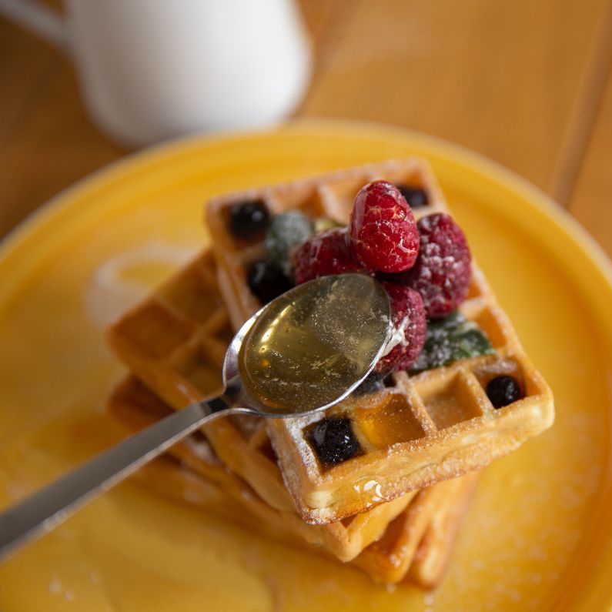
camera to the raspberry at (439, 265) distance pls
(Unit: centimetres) 32.3
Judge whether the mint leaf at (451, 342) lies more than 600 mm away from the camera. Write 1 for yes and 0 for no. 0
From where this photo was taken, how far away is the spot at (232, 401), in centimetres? 32.3
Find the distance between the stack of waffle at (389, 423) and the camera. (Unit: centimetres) 32.3
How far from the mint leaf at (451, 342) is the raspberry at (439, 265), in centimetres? 2.2
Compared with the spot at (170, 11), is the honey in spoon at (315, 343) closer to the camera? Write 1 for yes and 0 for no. 1
